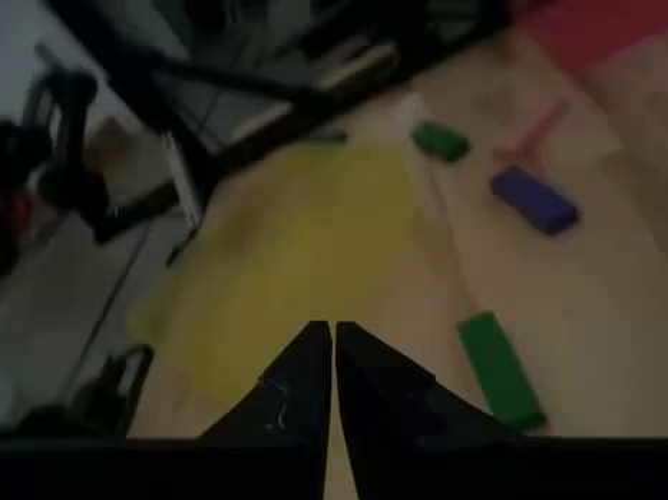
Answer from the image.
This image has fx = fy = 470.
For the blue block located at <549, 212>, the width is three centimetres.
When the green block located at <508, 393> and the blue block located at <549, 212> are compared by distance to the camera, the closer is the green block.
